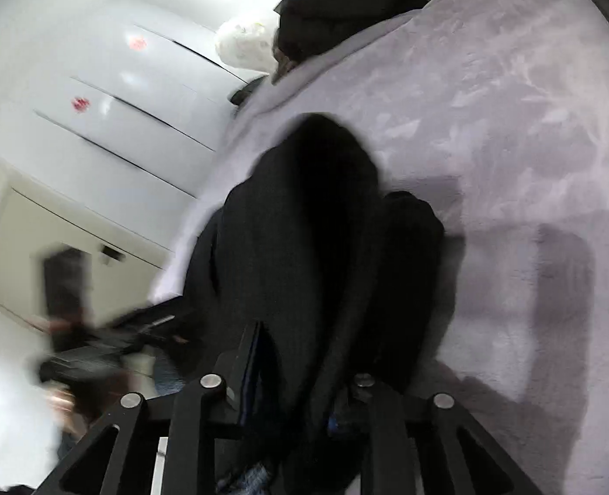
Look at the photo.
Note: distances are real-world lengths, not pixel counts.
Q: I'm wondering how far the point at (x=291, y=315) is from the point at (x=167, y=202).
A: The distance is about 171.4 centimetres.
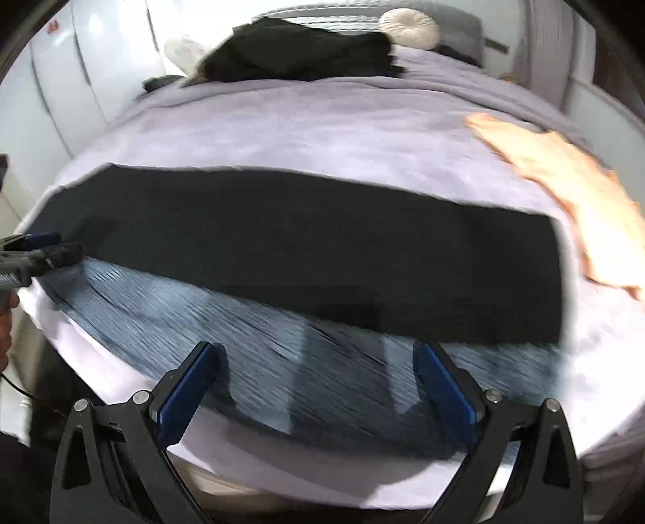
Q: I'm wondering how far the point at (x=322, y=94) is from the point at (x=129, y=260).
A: The distance is about 33.0 centimetres.
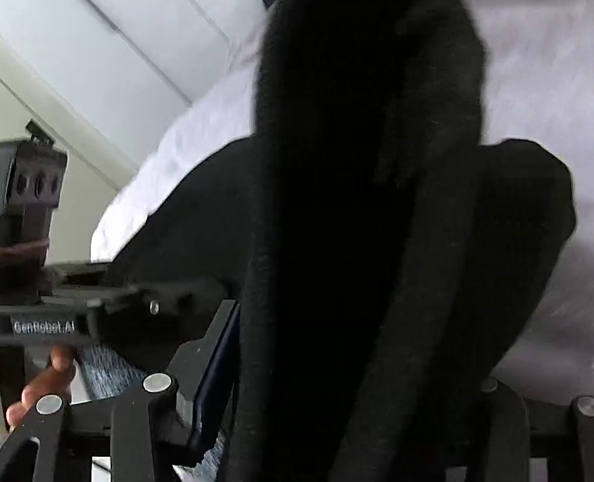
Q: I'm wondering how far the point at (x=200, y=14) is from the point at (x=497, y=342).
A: The distance is about 188.0 centimetres.
